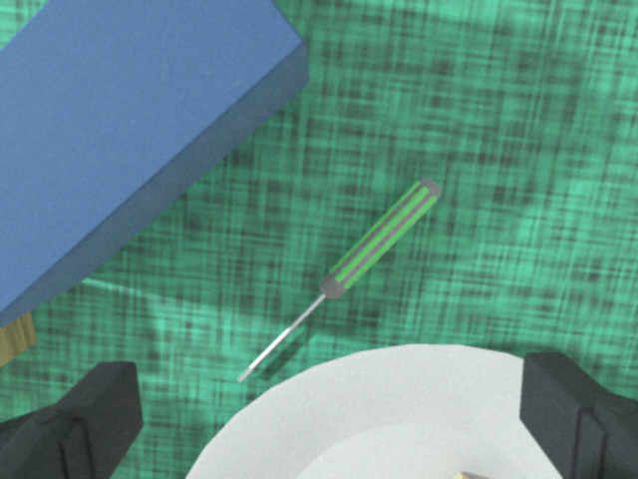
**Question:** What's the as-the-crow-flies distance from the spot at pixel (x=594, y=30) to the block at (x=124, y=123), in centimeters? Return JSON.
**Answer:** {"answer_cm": 20.2}

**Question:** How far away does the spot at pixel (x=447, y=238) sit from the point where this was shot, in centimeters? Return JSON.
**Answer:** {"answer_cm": 21.4}

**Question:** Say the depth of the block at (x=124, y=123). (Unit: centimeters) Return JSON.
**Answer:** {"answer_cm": 12.5}

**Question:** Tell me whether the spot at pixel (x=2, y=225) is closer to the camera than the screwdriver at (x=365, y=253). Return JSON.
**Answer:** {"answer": true}

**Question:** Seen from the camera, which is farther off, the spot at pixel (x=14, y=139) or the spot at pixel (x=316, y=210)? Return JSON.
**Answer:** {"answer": "spot at pixel (x=316, y=210)"}

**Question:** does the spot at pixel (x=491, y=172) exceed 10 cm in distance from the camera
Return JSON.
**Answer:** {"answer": true}

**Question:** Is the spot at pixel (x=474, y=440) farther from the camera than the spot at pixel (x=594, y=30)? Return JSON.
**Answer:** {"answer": true}

